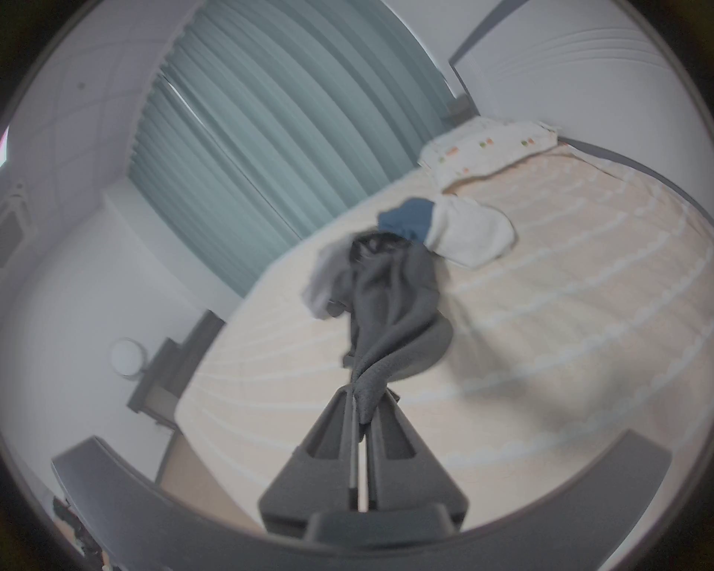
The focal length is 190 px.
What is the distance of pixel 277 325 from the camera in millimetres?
629

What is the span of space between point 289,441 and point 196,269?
2.934 meters

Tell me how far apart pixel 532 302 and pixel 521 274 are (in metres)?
0.052

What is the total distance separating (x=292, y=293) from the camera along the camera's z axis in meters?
0.755

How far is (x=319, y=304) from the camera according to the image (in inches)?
17.41

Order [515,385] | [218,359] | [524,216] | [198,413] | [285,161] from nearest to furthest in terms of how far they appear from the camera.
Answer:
[515,385], [524,216], [198,413], [218,359], [285,161]

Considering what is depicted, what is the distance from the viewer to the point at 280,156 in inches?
51.64

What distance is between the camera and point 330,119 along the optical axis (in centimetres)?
109.8

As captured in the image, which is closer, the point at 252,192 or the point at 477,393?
the point at 477,393

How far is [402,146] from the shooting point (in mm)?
1179

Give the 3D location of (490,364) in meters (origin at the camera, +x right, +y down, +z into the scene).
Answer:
(0.153, 0.089, 0.184)

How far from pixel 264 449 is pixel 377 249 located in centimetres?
48.4

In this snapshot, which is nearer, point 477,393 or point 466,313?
point 477,393

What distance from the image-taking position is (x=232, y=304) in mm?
2569

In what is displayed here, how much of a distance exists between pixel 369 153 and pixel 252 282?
2.110 m

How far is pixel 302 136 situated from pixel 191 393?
1834mm

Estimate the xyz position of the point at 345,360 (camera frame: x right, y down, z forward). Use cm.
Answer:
(-1.9, 12.9, 32.2)

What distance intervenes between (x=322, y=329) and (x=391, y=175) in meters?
1.320

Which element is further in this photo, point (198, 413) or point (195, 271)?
point (195, 271)

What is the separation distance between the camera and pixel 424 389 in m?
0.214

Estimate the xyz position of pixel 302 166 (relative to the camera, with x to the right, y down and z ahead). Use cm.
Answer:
(-42.5, -95.0, 135.5)

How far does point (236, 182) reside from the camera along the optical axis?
1.495 meters

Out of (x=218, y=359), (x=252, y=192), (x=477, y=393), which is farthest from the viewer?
(x=252, y=192)
